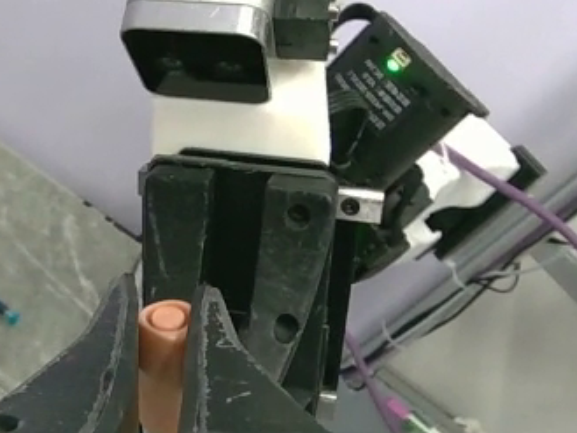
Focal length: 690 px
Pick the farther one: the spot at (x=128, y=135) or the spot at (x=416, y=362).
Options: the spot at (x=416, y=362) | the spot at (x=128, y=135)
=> the spot at (x=416, y=362)
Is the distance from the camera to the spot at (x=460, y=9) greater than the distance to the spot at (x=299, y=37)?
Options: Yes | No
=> Yes
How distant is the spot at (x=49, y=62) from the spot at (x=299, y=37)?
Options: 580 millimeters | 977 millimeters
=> 580 millimeters
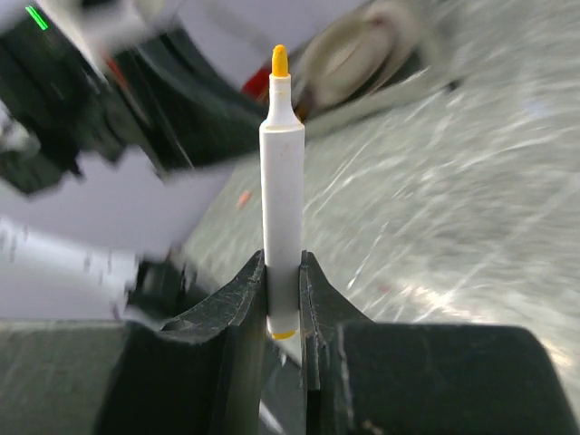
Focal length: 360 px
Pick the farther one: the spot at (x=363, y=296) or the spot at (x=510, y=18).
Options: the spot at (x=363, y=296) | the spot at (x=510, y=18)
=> the spot at (x=510, y=18)
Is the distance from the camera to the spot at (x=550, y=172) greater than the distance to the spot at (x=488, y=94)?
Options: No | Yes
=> No
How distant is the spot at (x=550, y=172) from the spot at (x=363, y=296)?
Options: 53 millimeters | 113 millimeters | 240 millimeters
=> 240 millimeters
